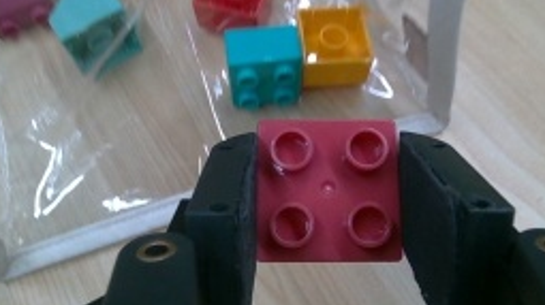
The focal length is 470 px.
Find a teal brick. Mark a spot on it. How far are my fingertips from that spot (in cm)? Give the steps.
Where the fingertips would meet: at (324, 163), depth ≈ 11.2 cm
Teal brick: at (263, 54), depth ≈ 19.4 cm
Ahead = object depth - fingertip depth = 19.4 - 11.2 = 8.2 cm
Right of the fingertips ≈ -1.9 cm
Down from the fingertips ≈ -4.1 cm
Straight-line distance = sqrt(ahead^2 + right^2 + down^2) = sqrt(8.2^2 + (-1.9)^2 + (-4.1)^2) = 9.4 cm
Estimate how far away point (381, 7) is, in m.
0.248
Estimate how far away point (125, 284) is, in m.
0.061
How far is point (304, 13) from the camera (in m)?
0.216
